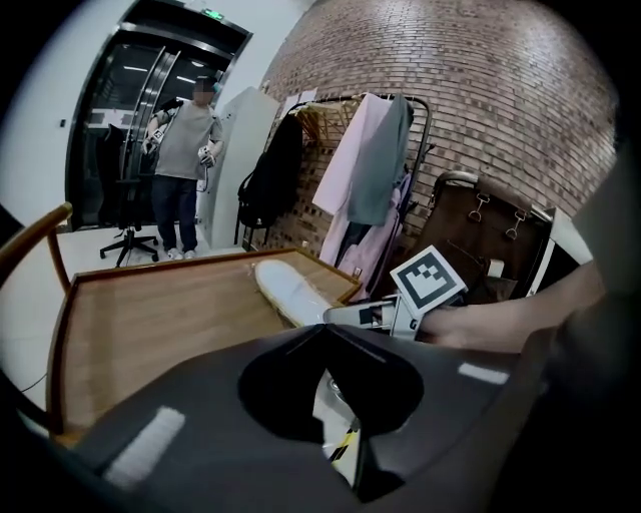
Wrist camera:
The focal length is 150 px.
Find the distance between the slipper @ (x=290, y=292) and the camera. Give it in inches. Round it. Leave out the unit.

12

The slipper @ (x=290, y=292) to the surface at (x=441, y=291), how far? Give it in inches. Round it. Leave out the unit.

10

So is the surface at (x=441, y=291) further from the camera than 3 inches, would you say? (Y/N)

Y

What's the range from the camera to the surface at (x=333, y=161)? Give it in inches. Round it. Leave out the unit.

20

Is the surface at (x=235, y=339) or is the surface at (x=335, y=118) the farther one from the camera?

surface at (x=335, y=118)

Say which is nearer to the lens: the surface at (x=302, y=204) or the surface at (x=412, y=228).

surface at (x=412, y=228)

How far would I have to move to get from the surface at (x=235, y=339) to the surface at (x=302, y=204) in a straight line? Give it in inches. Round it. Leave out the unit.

46

